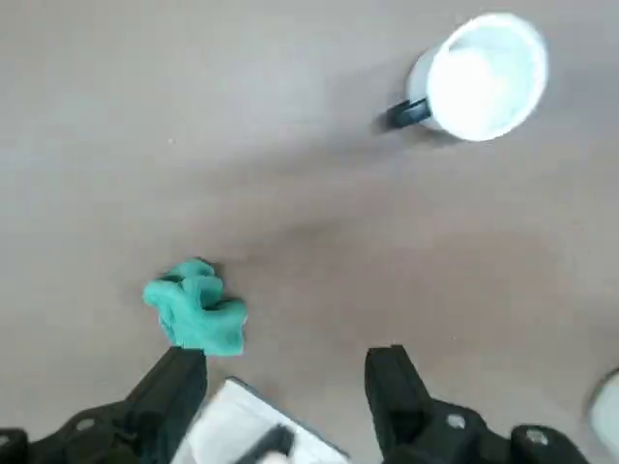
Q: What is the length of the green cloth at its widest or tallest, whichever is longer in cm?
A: Approx. 11.7cm
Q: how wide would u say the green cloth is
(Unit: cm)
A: Approx. 7.2cm
